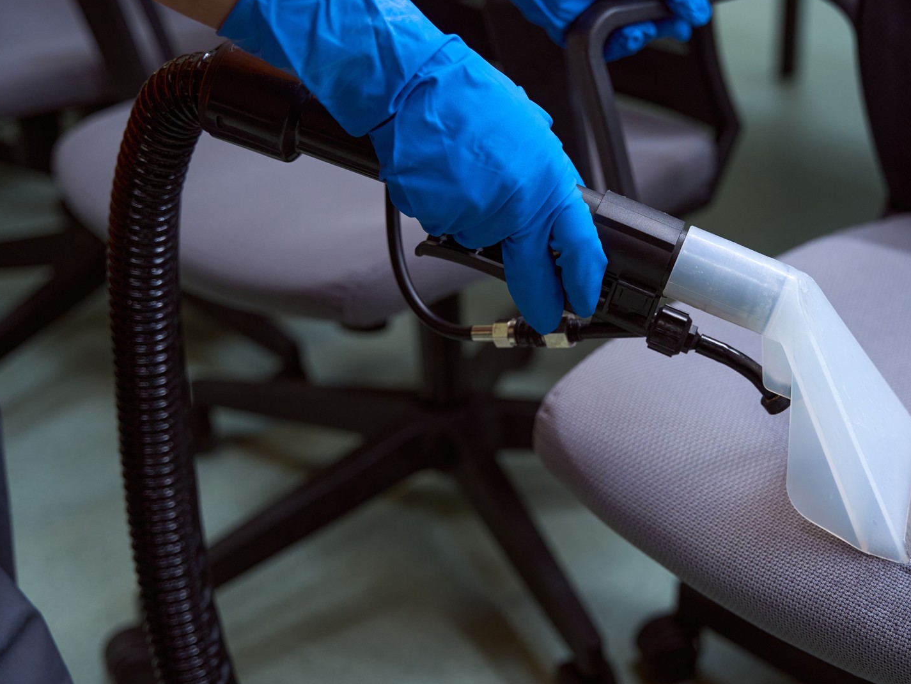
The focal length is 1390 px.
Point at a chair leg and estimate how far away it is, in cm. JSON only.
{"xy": [325, 497], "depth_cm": 120.0}
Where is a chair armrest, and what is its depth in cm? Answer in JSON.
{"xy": [653, 7], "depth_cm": 98.2}
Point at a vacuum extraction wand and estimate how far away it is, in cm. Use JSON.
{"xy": [632, 302], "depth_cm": 78.1}
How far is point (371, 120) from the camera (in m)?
0.759
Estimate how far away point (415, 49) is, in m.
0.748
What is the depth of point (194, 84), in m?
0.790
